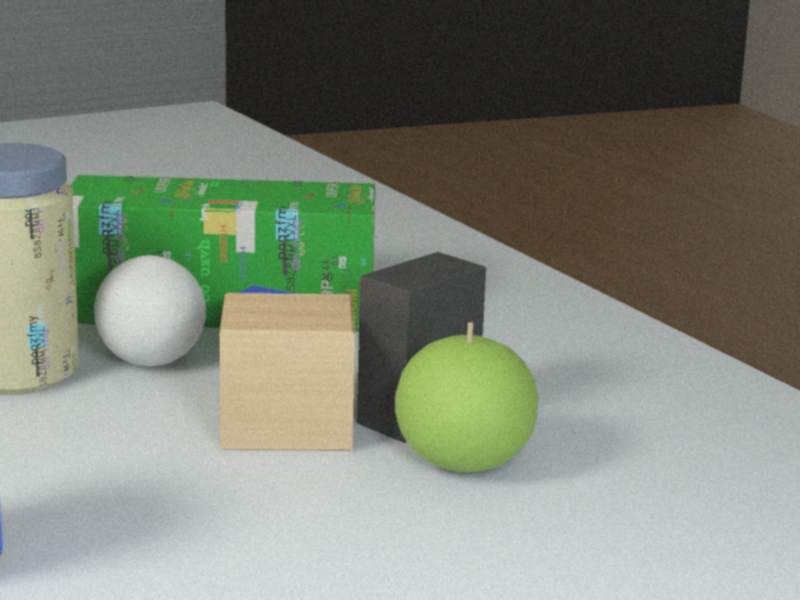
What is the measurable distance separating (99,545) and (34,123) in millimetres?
813

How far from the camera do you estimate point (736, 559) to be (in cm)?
81.2

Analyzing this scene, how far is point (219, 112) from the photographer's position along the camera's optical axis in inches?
63.32

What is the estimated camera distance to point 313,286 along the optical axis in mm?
1068

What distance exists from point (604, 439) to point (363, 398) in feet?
0.432

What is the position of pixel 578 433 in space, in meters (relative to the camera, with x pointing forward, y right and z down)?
(0.943, 0.097, 0.072)

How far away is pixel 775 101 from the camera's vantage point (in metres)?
4.469

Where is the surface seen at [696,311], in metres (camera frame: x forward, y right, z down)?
(3.070, 0.524, 0.020)

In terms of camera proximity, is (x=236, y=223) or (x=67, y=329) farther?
(x=236, y=223)

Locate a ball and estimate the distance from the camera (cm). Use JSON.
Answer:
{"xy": [150, 311], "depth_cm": 97.9}

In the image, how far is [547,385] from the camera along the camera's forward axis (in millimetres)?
1006

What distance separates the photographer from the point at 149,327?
3.218 feet

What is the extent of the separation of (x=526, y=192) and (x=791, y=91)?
1.008 meters

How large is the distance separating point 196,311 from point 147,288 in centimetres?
3.3

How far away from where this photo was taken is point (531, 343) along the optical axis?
1.069 m

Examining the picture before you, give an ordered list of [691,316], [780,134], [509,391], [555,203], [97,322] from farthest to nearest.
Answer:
[780,134] > [555,203] > [691,316] > [97,322] > [509,391]

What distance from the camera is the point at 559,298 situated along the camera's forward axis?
45.24 inches

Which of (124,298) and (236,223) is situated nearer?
(124,298)
